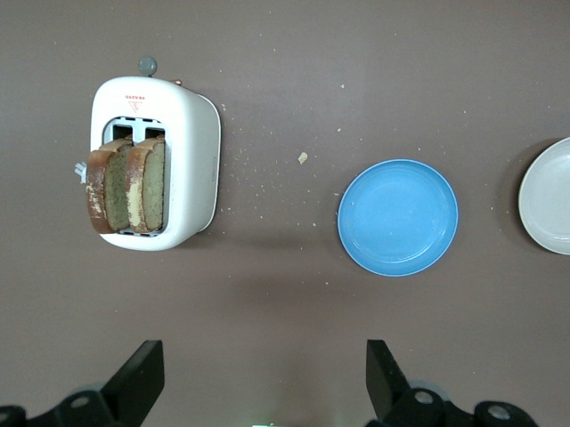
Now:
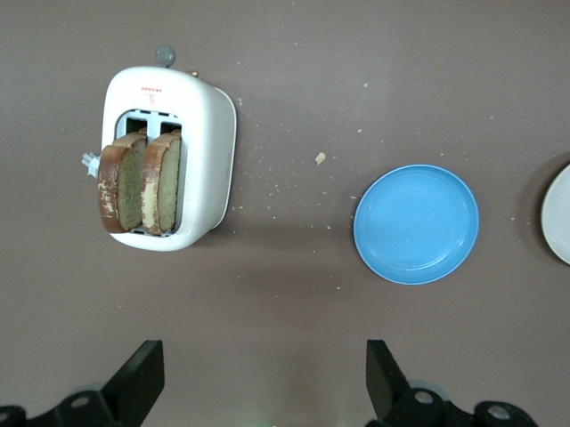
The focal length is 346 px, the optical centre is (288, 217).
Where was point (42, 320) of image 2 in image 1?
[41, 328]
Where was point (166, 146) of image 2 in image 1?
[150, 149]
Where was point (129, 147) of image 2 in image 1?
[115, 151]
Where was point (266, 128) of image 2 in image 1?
[250, 131]
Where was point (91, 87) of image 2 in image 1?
[81, 100]
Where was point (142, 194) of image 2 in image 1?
[128, 194]
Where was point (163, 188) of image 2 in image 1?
[148, 188]
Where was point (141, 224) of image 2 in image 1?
[129, 225]
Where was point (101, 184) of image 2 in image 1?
[89, 186]
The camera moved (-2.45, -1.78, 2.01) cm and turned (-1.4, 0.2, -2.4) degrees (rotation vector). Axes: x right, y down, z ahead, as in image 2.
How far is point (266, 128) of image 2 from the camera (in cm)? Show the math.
Same point in image 1: (250, 131)
Lens distortion: small
Corrected for the turn = (250, 131) rotated by (1.4, -0.2, 2.4) degrees = (252, 120)
Parallax in x = 252 - 266 = -14 px
Pixels from centre = 252 - 288 = -36 px
Depth = (focal length × move right - pixels from centre × move ahead) / parallax = (346 × (-2.45) - (-36) × 2.01) / (-14) = (-847.7 - (-72.36)) / (-14) = -775.34 / (-14) = 55.4 cm
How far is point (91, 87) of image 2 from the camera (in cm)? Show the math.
Same point in image 1: (81, 100)
Lens distortion: small
Corrected for the turn = (81, 100) rotated by (1.4, -0.2, 2.4) degrees = (83, 82)
Parallax in x = 83 - 91 = -8 px, too small to triangulate
Depth ≈ 55.1 cm
